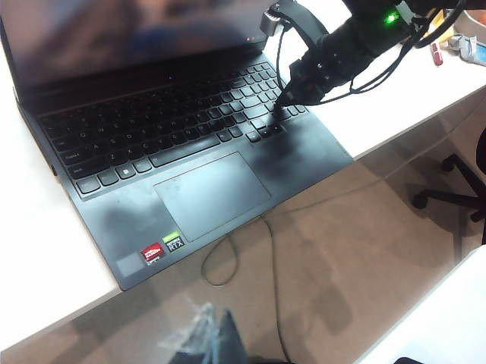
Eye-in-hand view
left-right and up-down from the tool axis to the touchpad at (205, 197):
Left 0.043 m, then down 0.124 m
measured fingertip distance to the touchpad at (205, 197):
0.299 m
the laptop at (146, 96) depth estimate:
0.437 m
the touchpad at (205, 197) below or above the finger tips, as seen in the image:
Above
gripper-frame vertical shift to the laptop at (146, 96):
Down 0.037 m
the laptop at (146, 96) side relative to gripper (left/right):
Left
